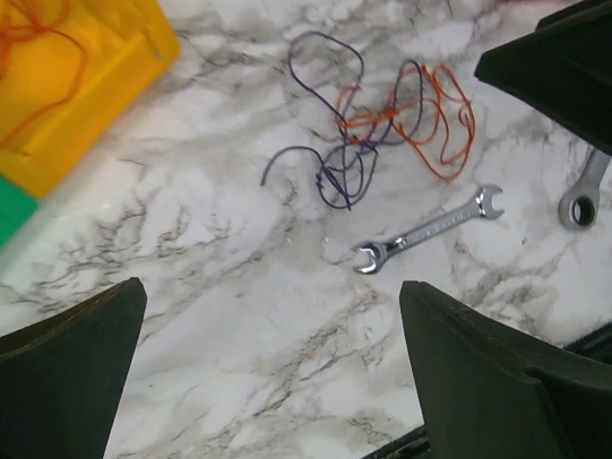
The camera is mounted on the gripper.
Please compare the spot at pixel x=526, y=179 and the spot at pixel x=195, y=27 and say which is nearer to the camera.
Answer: spot at pixel x=195, y=27
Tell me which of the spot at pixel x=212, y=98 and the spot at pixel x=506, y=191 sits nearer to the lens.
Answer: spot at pixel x=212, y=98
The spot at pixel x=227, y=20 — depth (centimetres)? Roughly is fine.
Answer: 30
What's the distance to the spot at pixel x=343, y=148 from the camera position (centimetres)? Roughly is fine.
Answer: 33
